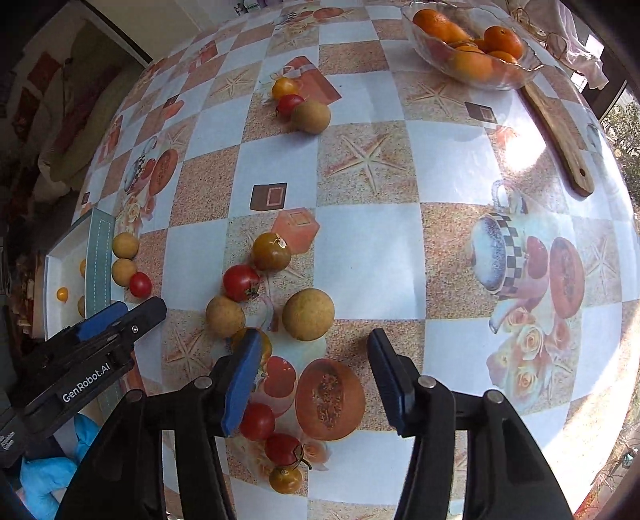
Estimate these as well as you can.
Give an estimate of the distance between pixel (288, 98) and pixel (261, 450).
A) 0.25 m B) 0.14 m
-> A
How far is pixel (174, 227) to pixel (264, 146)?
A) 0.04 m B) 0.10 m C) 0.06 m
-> B
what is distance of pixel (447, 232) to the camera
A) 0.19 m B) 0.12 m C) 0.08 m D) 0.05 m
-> B
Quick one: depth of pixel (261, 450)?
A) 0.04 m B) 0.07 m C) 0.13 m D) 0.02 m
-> C
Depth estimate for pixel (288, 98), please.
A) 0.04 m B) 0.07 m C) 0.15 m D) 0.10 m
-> C
